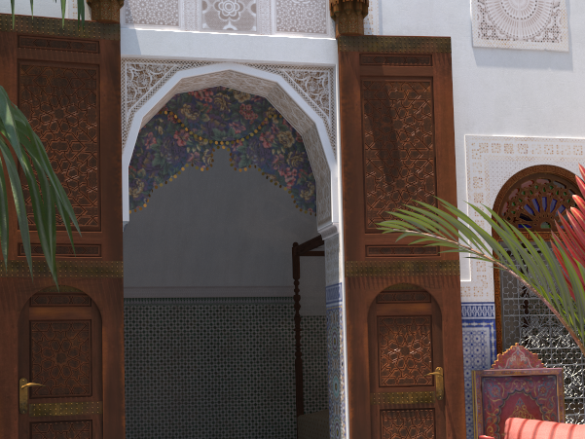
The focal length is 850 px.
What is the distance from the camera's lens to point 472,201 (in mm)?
4487

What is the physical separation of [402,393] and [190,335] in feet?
9.68

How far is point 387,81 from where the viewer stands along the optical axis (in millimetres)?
4367

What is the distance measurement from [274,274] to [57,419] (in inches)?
136

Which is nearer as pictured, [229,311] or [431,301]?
[431,301]

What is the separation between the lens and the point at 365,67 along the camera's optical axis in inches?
171

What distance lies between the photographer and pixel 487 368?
4.36m

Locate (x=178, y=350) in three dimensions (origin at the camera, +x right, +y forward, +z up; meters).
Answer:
(-0.91, 6.71, -1.05)

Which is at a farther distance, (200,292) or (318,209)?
(200,292)

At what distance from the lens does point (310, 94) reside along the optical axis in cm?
436

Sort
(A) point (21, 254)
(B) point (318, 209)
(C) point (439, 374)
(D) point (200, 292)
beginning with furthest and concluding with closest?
1. (D) point (200, 292)
2. (B) point (318, 209)
3. (C) point (439, 374)
4. (A) point (21, 254)

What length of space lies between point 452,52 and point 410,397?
181 cm

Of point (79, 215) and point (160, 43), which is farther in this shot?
point (160, 43)

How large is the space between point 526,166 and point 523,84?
44 cm

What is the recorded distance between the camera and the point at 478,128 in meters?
4.56

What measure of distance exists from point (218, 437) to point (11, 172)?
4113mm

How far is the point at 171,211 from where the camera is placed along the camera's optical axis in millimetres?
6876

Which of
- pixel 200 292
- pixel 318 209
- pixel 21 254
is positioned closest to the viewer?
pixel 21 254

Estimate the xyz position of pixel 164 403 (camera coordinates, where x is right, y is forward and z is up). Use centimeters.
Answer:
(-102, 662, -146)

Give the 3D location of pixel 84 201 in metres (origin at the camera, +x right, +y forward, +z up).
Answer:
(-0.96, 3.89, 0.09)

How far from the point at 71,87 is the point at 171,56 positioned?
52 cm

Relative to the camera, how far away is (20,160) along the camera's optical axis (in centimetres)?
245

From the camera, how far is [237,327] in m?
6.86
